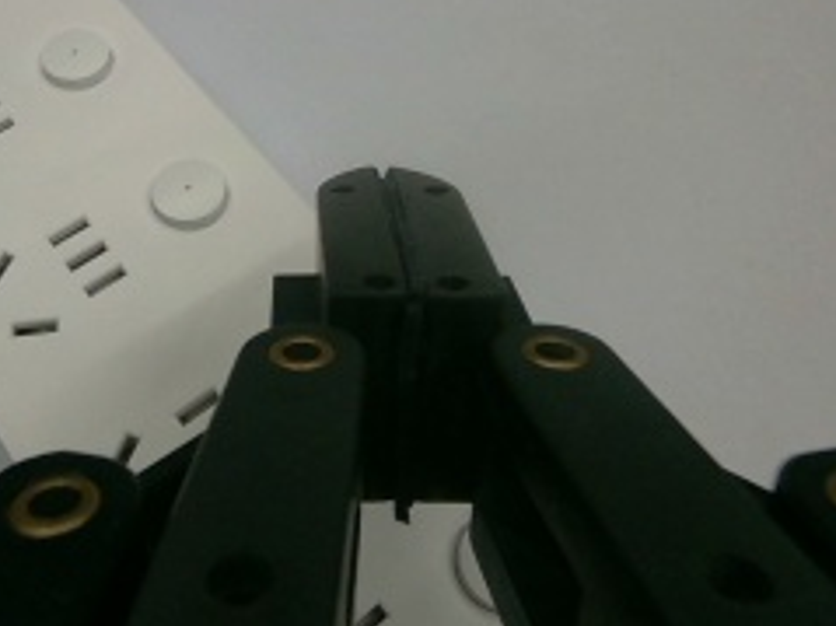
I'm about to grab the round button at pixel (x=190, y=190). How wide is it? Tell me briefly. 1.4 centimeters
